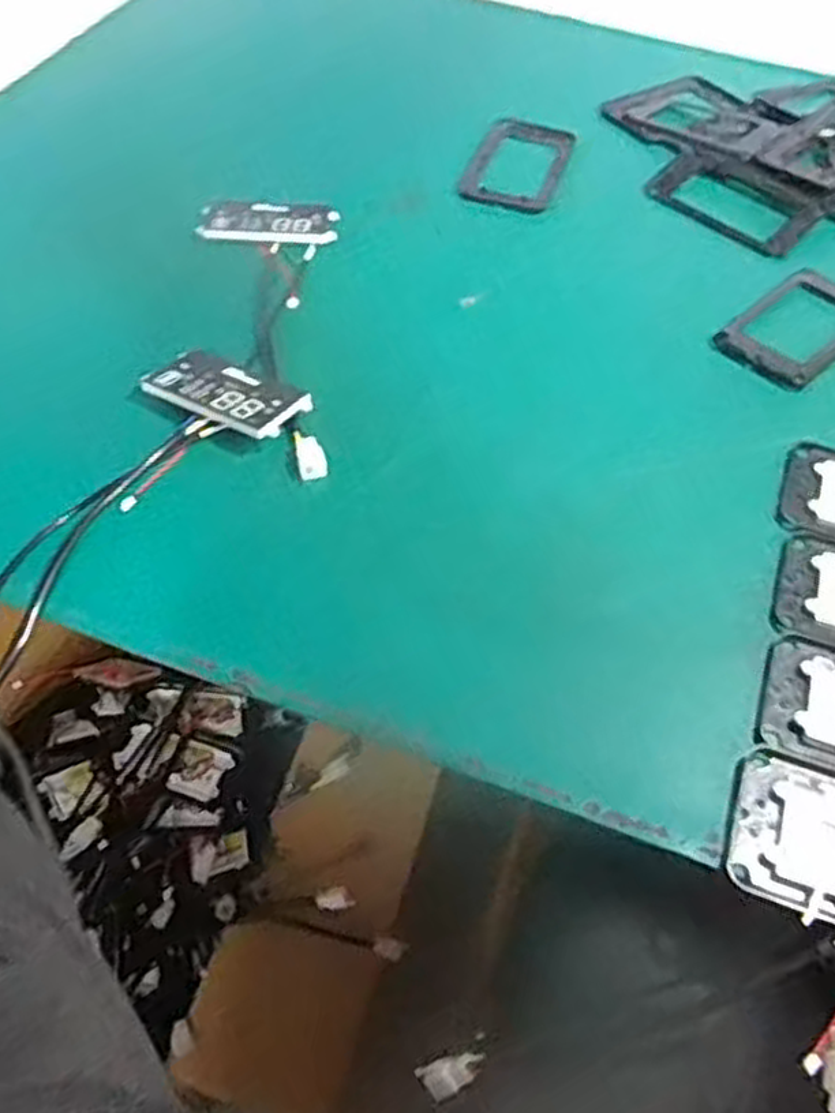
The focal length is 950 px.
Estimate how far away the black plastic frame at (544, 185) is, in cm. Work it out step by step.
Edge pixels: (470, 157), (562, 180)
True size ≈ 9.7 cm
Apparent size = √((562 - 470)² + (180 - 157)²) = 95 px
Distance = focal length · true size / apparent size = 950 · 9.7 / 95 = 97.0 cm
